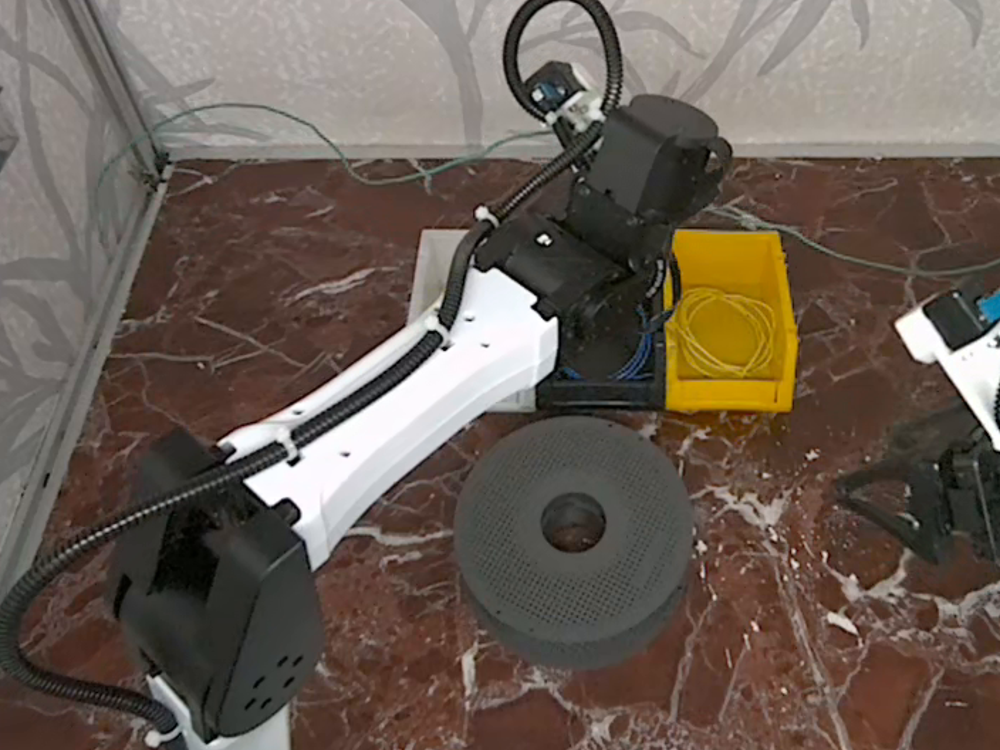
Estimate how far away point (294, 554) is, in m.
0.45
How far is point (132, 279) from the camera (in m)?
1.13
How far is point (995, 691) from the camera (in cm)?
85.1
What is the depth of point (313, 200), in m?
1.20
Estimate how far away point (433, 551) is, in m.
0.93
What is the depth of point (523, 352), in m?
0.56
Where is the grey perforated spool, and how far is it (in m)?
(574, 537), 0.931 m
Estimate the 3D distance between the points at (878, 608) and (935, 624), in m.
0.05
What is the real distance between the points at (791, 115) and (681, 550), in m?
0.58
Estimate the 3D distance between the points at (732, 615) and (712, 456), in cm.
15.2
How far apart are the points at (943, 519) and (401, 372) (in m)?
0.30
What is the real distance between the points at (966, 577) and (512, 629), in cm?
40.0
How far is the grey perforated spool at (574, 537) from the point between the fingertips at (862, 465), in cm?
34.7
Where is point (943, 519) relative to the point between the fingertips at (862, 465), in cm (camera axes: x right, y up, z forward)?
2.1, -1.0, -9.5
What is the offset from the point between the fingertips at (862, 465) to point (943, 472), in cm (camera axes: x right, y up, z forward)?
1.9, 1.7, -10.1
